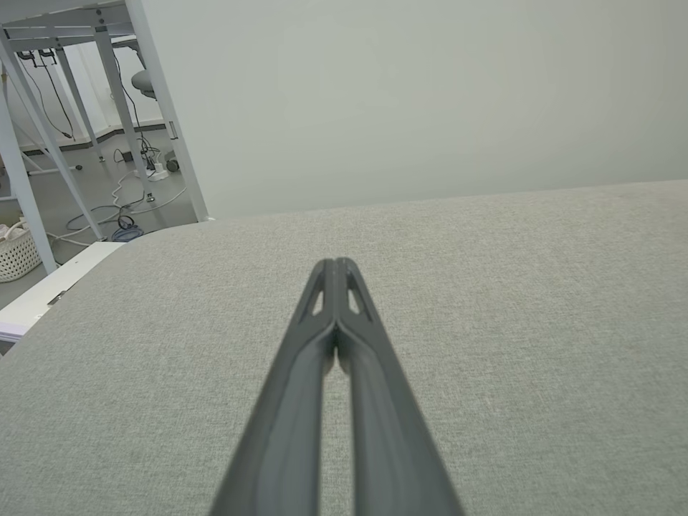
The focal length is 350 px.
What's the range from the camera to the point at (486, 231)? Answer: 386 mm.
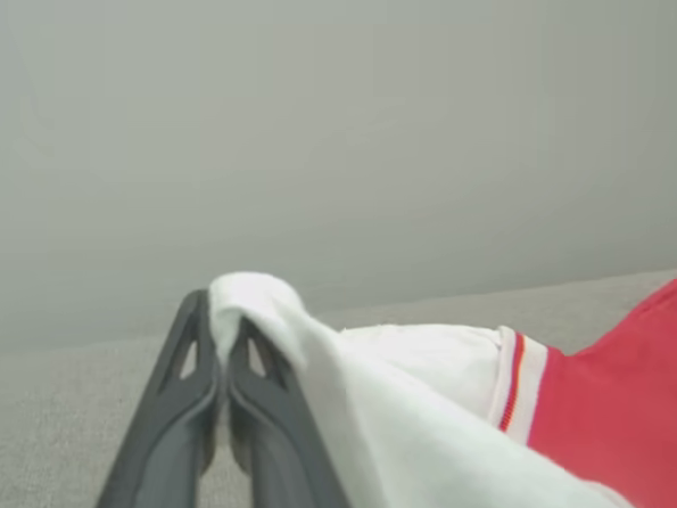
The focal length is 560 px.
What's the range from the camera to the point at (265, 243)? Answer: 668 mm.
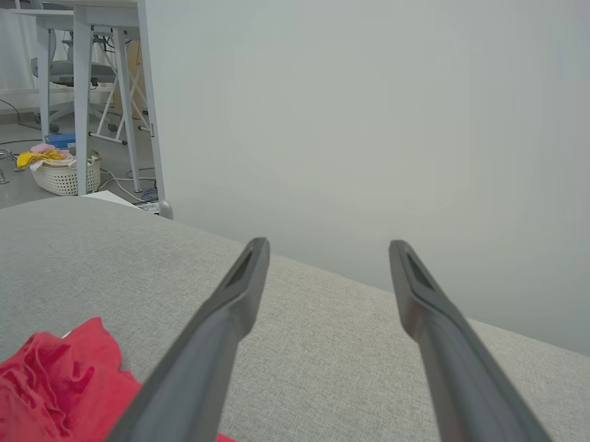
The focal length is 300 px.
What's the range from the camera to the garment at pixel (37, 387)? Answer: 209 mm.
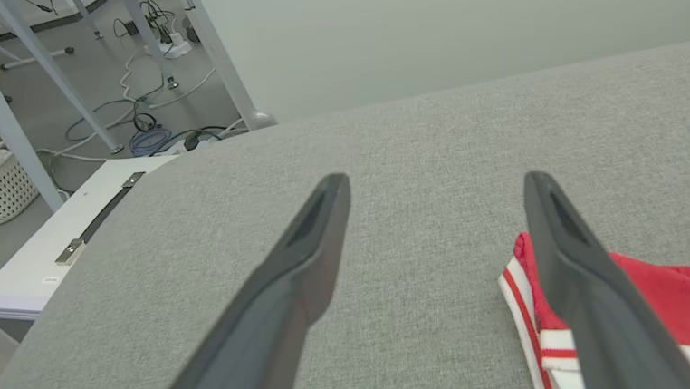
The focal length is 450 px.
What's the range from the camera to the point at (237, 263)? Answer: 326 mm.
